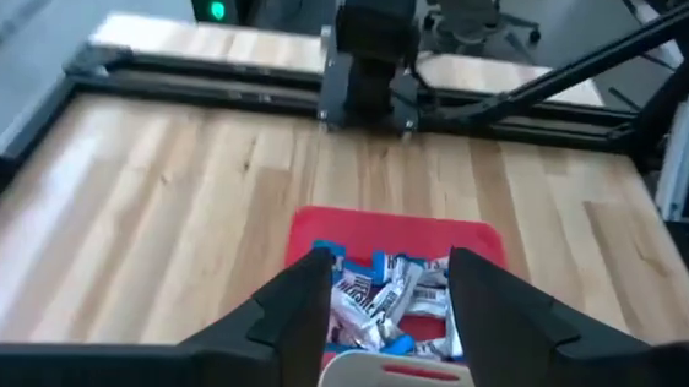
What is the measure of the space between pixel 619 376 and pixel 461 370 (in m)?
0.25

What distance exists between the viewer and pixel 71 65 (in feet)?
1.67

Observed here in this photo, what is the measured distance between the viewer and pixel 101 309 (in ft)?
1.14

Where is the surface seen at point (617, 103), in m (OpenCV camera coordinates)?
(0.398, -0.131, 0.562)

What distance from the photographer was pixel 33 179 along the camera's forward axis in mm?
425

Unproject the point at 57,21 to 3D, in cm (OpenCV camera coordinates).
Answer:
(-147.9, -88.7, 209.0)

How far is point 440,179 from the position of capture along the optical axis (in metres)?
0.47

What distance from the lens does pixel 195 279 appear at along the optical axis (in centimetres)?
37.1

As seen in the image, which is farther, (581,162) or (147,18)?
(147,18)

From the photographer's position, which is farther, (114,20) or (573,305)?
(114,20)

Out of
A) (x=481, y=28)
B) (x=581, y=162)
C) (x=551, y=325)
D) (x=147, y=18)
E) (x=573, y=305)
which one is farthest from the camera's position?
(x=481, y=28)

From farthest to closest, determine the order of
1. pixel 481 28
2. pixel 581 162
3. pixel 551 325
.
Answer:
pixel 481 28 → pixel 581 162 → pixel 551 325

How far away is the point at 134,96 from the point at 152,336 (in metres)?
0.32

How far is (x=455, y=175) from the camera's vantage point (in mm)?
475

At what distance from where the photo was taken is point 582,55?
42.7 centimetres

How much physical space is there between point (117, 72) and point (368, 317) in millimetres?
452

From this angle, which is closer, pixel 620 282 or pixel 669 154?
pixel 620 282

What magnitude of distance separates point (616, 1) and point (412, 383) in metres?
3.36

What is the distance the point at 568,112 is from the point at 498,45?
1.78 meters

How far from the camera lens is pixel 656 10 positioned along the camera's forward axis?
2526mm

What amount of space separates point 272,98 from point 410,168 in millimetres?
197

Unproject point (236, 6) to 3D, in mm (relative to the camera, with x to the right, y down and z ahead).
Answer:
(-460, -795, 1708)

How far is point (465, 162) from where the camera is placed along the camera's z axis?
0.49 metres
